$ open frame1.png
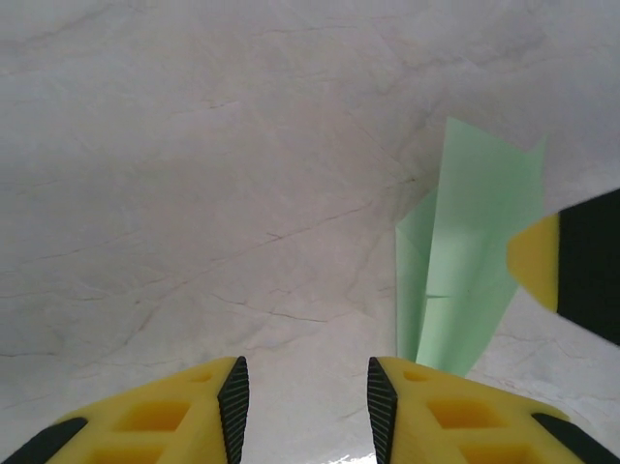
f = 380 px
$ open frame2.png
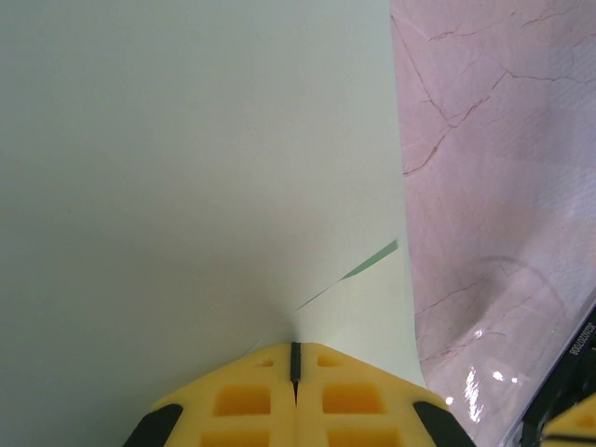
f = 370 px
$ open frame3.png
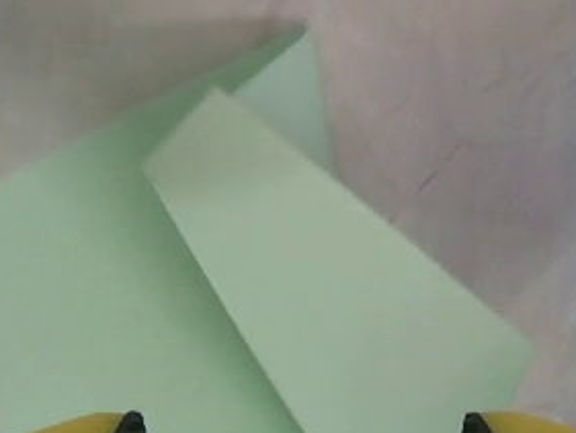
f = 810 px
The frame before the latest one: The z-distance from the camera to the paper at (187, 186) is 0.07 meters.
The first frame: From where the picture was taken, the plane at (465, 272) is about 0.24 meters away.
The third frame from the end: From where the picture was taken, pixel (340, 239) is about 0.22 meters away.
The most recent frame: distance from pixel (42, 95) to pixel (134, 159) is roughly 0.02 meters
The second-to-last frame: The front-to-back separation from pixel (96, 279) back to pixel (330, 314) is 0.04 meters.
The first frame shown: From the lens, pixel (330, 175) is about 0.22 meters away.
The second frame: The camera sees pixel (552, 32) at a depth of 0.14 meters.
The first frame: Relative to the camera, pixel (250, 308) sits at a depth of 0.19 meters.
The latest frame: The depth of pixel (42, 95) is 0.13 meters.
